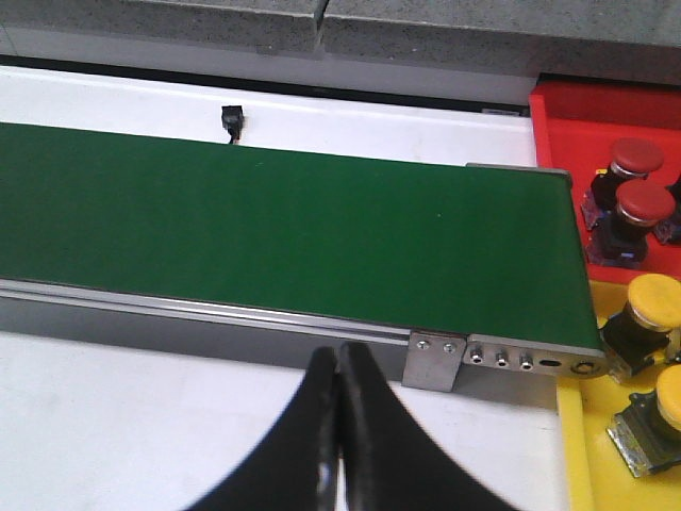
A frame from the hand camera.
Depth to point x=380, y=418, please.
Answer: Approximately 0.082 metres
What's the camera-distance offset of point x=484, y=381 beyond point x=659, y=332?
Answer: Approximately 0.049 metres
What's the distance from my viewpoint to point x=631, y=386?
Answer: Approximately 0.356 metres
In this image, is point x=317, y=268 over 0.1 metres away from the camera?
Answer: Yes
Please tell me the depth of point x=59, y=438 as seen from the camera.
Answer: Approximately 0.342 metres
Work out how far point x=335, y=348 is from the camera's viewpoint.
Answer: Approximately 0.338 metres
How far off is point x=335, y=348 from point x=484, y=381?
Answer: Approximately 0.109 metres
